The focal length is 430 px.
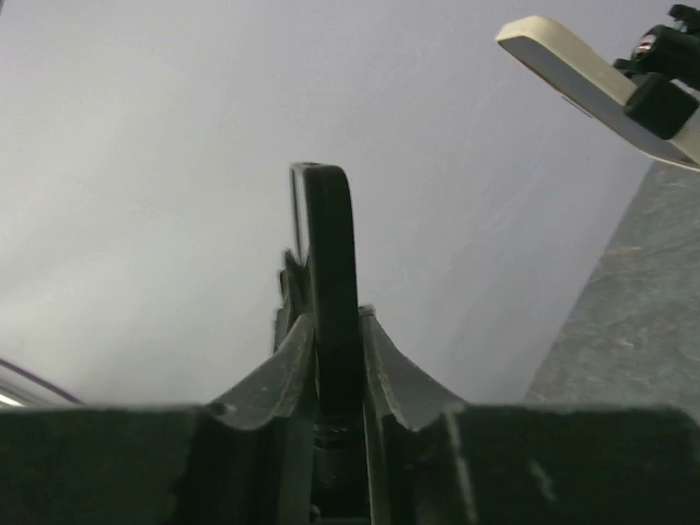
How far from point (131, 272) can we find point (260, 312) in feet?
0.70

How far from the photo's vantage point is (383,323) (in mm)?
661

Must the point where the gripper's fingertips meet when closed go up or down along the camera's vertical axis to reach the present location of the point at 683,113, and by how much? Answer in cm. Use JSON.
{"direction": "up", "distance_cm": 10.5}

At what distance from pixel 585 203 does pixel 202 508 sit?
2.252 ft

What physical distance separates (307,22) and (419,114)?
8.13 inches

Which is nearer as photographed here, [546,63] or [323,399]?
[323,399]

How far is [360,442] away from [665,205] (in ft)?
1.65

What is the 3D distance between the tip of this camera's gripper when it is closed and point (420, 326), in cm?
52.6

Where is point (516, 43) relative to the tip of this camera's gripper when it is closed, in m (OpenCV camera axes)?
(0.106, -0.156, 0.112)

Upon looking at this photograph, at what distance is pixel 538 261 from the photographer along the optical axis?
24.75 inches

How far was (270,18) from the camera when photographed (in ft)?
1.98

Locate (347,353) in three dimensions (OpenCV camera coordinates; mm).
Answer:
(0, 25, 116)

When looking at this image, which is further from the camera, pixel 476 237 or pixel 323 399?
pixel 476 237

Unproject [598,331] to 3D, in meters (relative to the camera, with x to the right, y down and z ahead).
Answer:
(0.283, 0.077, 0.479)

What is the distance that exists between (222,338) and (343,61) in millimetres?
460

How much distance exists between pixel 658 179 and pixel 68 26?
0.82m

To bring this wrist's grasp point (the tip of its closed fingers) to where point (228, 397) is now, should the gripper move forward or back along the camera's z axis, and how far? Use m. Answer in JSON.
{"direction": "back", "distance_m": 0.068}

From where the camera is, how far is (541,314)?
638 mm

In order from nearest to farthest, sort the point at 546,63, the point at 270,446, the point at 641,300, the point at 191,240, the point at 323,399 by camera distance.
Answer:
the point at 270,446 < the point at 323,399 < the point at 546,63 < the point at 641,300 < the point at 191,240

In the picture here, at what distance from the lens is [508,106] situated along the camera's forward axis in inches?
23.80

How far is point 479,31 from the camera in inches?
23.39

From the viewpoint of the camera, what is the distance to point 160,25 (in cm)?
61.0

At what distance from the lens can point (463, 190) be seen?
2.052 feet

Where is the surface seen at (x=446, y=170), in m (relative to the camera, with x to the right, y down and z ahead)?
(0.144, -0.136, 0.623)

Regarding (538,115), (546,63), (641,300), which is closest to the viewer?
(546,63)

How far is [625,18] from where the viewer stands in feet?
1.90

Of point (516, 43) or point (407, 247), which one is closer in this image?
point (516, 43)
